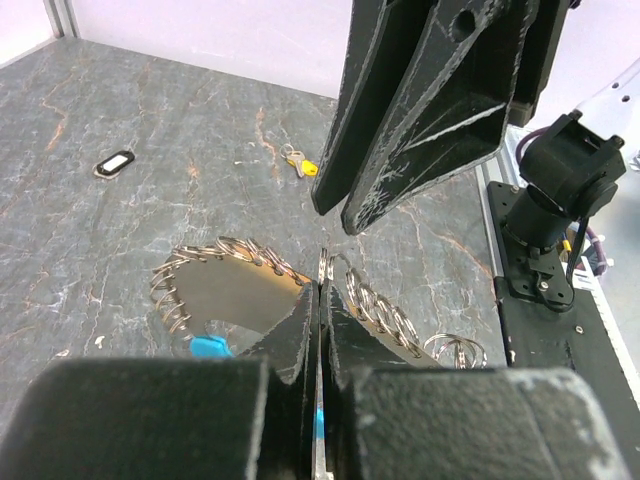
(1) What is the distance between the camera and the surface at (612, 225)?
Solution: 542 millimetres
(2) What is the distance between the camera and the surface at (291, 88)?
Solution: 658 millimetres
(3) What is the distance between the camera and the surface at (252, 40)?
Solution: 657 millimetres
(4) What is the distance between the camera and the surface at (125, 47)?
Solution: 695 millimetres
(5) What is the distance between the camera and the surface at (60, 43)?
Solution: 634 millimetres
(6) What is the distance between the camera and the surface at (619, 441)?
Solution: 325 millimetres
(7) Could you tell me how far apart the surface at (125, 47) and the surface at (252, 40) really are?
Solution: 238 millimetres
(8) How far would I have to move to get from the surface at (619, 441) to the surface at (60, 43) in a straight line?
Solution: 892 millimetres
